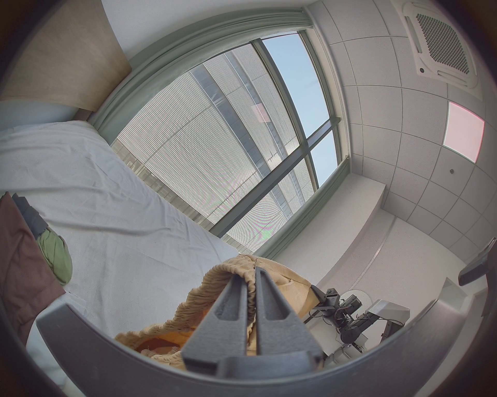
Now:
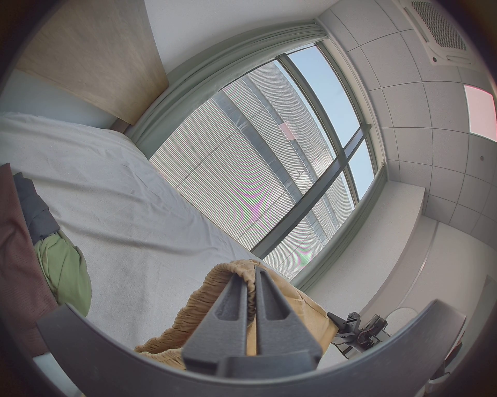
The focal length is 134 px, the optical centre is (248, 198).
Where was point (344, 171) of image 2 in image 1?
[305, 159]
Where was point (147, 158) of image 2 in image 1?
[110, 143]
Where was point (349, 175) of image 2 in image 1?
[310, 163]
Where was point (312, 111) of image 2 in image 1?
[279, 99]
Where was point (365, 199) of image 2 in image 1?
[326, 186]
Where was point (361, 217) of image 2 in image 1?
[321, 201]
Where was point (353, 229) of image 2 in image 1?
[310, 214]
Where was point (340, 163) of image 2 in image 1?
[302, 151]
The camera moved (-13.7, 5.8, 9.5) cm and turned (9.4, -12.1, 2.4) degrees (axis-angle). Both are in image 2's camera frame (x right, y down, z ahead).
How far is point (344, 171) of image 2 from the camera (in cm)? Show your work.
In image 1: (305, 159)
Lens distortion: too large to triangulate
Depth ≈ 157.8 cm
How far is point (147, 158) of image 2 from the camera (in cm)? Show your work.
In image 1: (110, 143)
Lens distortion: too large to triangulate
Depth ≈ 80.9 cm
